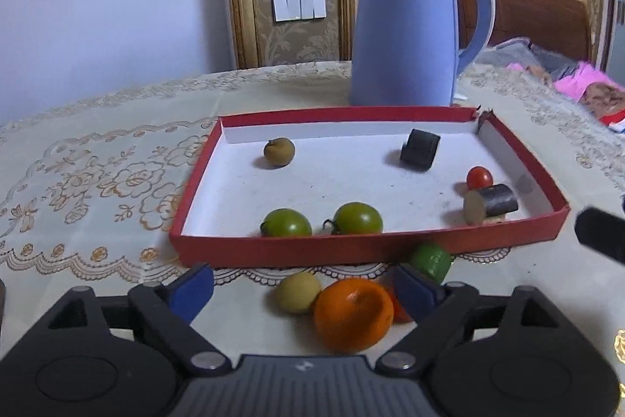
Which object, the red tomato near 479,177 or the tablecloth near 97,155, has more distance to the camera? The tablecloth
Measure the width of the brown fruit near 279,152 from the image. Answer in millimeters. 30 millimetres
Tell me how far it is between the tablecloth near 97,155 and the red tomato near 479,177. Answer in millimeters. 456 millimetres
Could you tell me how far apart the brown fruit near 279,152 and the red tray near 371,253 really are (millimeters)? 142 millimetres
